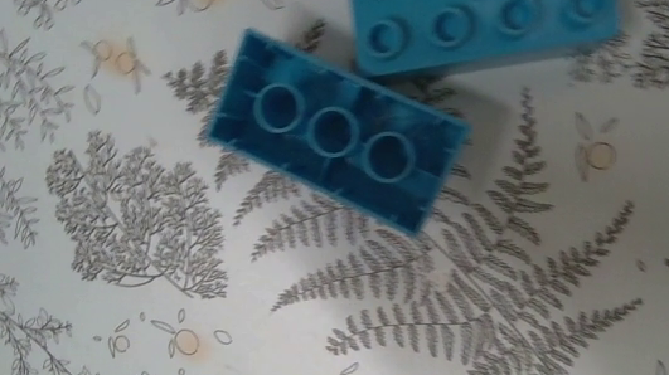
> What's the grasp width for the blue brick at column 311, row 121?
0.030 m
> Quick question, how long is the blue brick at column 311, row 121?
0.062 m
